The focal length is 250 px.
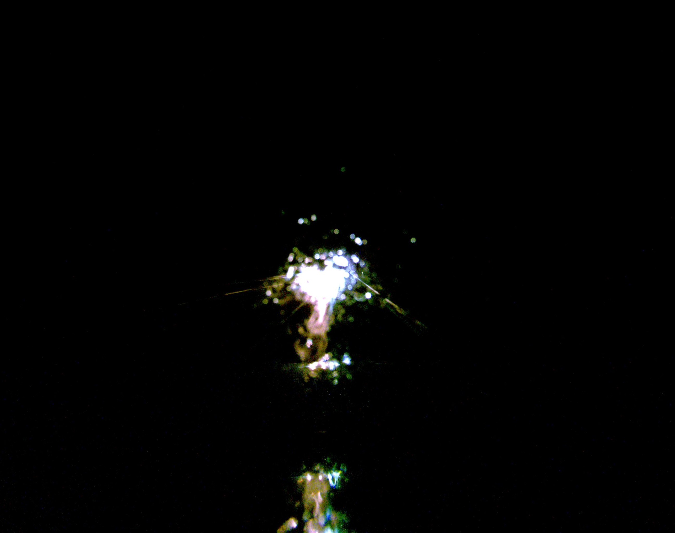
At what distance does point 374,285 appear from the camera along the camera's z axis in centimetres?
1914

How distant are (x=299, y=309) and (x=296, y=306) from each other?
49cm

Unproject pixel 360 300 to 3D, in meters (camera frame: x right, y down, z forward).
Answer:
(4.16, 8.09, 57.55)

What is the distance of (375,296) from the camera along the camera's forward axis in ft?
43.6

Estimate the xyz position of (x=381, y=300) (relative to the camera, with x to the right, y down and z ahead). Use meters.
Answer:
(1.81, 1.60, 11.61)

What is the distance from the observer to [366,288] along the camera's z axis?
18256 millimetres

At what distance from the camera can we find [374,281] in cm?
2230

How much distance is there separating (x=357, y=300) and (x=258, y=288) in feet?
127

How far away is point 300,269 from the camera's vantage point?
41172 millimetres

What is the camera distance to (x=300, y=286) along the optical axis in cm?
3536

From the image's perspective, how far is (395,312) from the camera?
8467mm

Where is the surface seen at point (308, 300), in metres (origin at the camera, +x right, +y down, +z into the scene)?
(-1.62, 1.69, 12.29)

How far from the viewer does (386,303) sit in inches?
415

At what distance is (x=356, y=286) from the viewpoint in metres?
57.9
